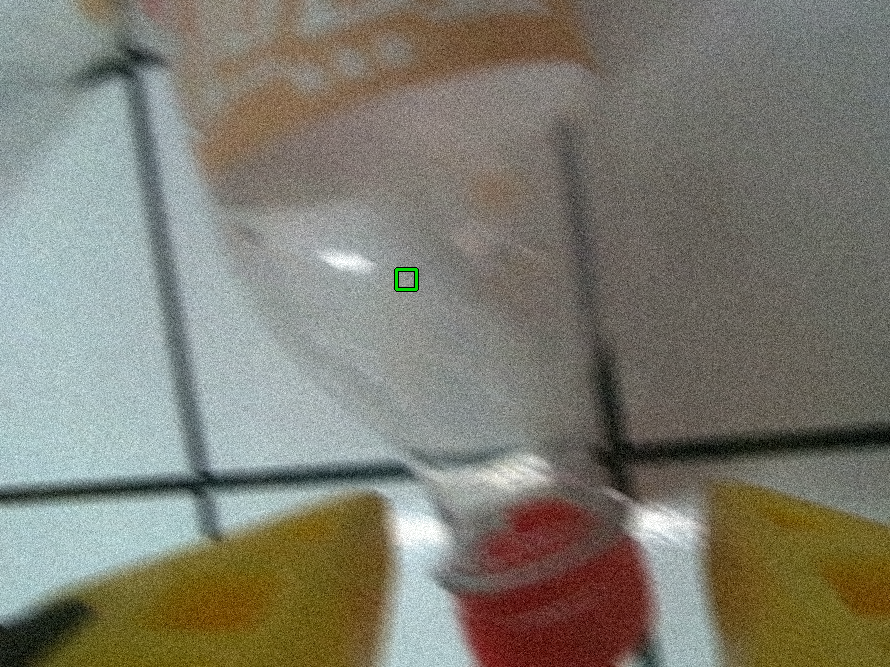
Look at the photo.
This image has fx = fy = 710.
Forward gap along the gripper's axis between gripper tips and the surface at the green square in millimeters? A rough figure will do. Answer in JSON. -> {"result_mm": 11}
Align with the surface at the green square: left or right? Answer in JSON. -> {"result": "left"}
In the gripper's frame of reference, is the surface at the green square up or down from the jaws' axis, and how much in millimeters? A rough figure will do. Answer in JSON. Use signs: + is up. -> {"up_mm": 31}
